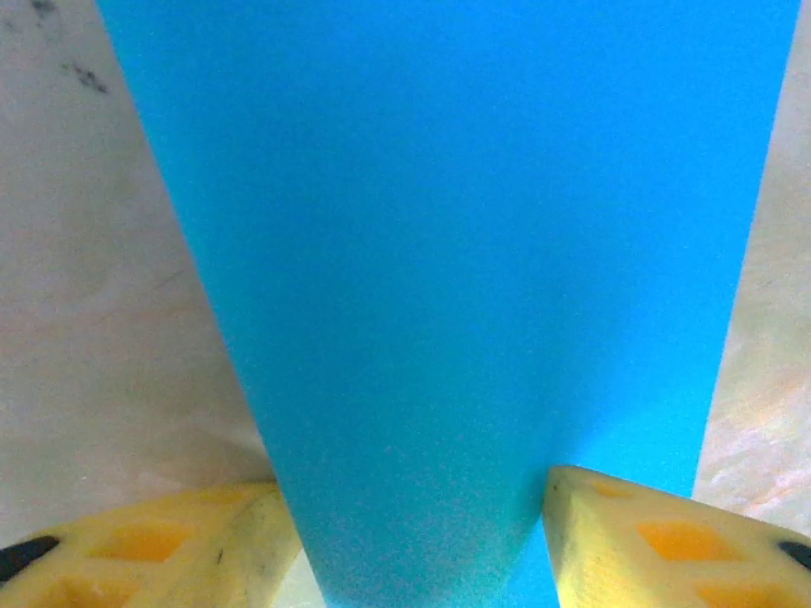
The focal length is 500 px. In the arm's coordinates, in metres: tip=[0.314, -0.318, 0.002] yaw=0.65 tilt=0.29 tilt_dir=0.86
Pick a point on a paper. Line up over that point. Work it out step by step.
Paper: pixel (482, 253)
Spot straight below the gripper: (411, 459)
Gap right in the image ≈ 0.006 m
Gap up in the image ≈ 0.046 m
Image right, in the arm's axes = (cos(yaw), sin(yaw)) = (cos(0.65), sin(0.65)) = (0.796, 0.605)
Image up, in the arm's axes = (-sin(yaw), cos(yaw)) = (-0.605, 0.796)
Move = gap right × image right + gap up × image up = 0.006 × (0.796, 0.605) + 0.046 × (-0.605, 0.796) = (-0.023, 0.040) m
New position = tip + move = (0.314, -0.318) + (-0.023, 0.040) = (0.291, -0.278) m
Length of the move = √((-0.023)² + 0.040²) = 0.046 m
Lined up before the move (within 0.02 m)? 0.046 ≥ 0.02, so no
